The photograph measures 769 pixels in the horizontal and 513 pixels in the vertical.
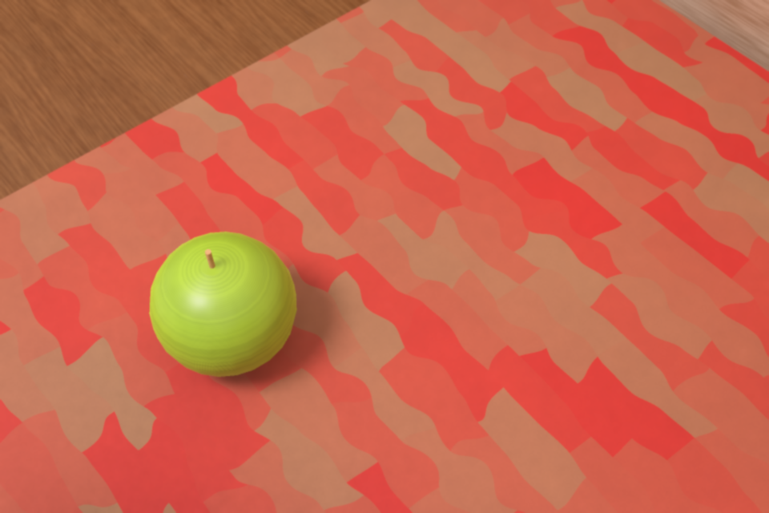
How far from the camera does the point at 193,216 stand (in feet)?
1.506

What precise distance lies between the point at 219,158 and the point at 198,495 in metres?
0.187

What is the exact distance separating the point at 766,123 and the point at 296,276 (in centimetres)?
26.9

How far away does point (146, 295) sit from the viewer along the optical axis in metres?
0.432

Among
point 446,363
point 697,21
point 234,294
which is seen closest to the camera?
point 234,294

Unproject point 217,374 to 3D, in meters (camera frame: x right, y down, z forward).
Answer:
(-0.071, 0.050, 0.382)

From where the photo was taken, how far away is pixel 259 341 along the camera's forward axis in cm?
37.3

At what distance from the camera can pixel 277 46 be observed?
1766mm

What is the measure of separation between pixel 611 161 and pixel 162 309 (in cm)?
24.7

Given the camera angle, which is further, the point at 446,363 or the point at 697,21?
the point at 697,21

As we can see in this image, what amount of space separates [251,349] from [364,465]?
0.226ft

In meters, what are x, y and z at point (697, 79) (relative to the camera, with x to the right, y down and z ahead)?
(0.177, -0.100, 0.509)

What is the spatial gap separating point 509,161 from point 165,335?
0.206 m

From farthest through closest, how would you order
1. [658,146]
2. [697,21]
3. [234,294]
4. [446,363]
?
[697,21], [658,146], [446,363], [234,294]

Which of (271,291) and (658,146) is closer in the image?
(271,291)

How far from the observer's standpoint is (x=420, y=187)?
18.39 inches

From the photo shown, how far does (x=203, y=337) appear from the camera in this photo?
0.364 meters

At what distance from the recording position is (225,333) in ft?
1.194

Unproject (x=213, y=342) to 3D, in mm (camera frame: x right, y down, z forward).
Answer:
(-70, 35, 365)

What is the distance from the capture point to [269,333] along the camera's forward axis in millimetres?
374

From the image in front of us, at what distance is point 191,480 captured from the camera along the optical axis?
0.378 meters

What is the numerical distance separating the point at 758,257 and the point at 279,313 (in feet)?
0.775
